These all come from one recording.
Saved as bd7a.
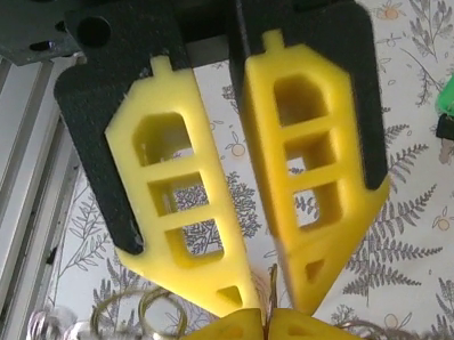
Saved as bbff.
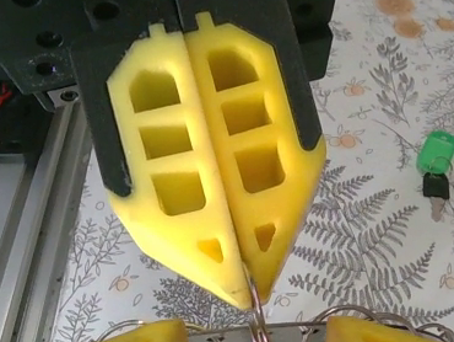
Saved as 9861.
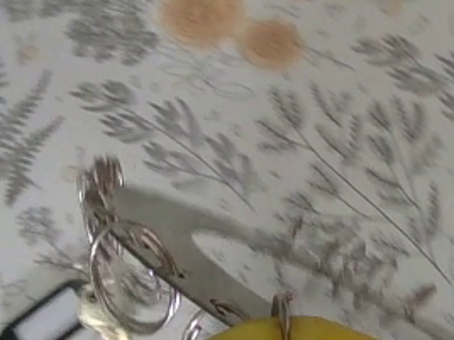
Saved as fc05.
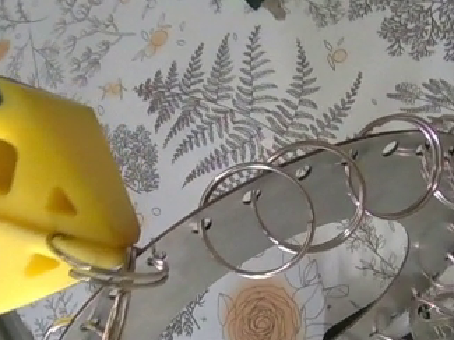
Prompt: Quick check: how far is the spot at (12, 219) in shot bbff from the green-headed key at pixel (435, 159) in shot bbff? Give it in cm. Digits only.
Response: 29.9

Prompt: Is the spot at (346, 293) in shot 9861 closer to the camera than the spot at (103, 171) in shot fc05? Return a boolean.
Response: False

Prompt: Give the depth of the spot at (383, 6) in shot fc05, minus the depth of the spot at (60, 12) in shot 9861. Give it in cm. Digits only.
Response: -7.0

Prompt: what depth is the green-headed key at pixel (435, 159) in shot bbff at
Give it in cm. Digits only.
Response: 33.8

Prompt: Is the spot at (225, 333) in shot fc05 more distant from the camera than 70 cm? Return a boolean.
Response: False

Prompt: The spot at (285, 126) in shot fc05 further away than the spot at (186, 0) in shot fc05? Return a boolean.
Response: False

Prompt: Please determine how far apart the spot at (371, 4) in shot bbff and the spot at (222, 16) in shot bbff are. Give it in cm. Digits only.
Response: 40.7

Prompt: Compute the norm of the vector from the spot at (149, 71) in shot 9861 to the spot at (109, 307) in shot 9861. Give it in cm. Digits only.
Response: 11.5

